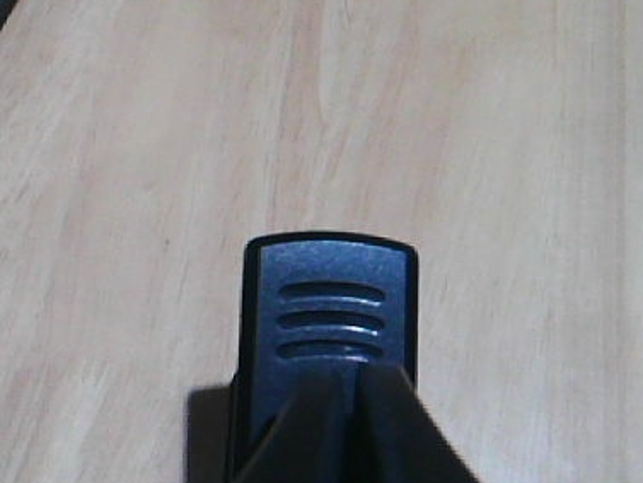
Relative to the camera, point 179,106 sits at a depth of two hundred sixty-five millimetres.
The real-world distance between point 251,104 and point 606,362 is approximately one hundred thirty-two millimetres.
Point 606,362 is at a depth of two hundred thirty-nine millimetres.
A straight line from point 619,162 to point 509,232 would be forty-nine millimetres long.
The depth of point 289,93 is two hundred seventy-two millimetres.
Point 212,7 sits two hundred eighty-six millimetres from the camera.
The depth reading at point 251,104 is two hundred sixty-eight millimetres.
